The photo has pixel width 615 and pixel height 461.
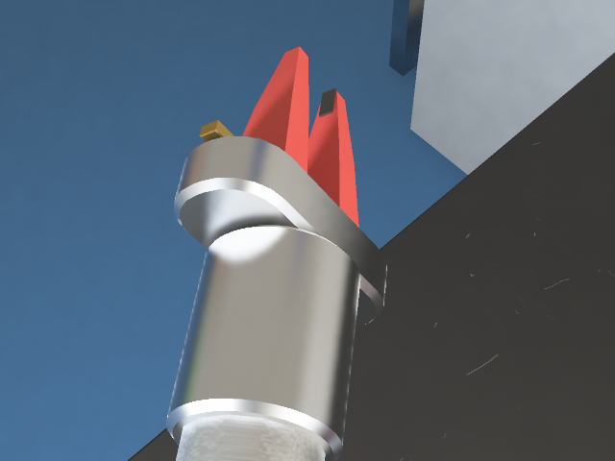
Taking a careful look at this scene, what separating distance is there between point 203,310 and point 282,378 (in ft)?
0.149

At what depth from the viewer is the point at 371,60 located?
6.067ft

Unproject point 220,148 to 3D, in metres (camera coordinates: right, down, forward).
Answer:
(-0.033, -0.031, 0.332)

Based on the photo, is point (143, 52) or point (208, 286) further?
point (143, 52)

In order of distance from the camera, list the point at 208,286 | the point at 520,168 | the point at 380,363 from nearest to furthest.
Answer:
1. the point at 208,286
2. the point at 380,363
3. the point at 520,168

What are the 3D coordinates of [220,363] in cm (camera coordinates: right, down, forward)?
(-3.0, 4.6, 30.1)

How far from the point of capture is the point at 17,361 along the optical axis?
1.524 meters

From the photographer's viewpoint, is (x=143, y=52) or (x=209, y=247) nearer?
(x=209, y=247)

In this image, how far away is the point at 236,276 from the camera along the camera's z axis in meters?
0.323

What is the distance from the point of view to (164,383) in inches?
58.84

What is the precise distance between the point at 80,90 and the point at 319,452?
1.645 metres

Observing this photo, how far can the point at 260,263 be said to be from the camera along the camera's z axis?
0.323 m

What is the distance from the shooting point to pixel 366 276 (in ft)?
1.203

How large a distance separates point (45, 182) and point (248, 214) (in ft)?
4.822

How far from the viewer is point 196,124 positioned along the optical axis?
1778 mm

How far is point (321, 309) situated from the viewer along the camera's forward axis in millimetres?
319

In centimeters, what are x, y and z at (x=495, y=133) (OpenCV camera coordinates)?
(32.8, -17.0, 152.9)

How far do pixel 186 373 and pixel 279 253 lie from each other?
2.17 inches

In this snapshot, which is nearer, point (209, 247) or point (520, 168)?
point (209, 247)

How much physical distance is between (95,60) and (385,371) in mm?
1420

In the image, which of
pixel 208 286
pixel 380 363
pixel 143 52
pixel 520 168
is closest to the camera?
pixel 208 286

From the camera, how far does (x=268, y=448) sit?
289 millimetres

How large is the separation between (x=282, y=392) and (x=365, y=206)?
137.9cm
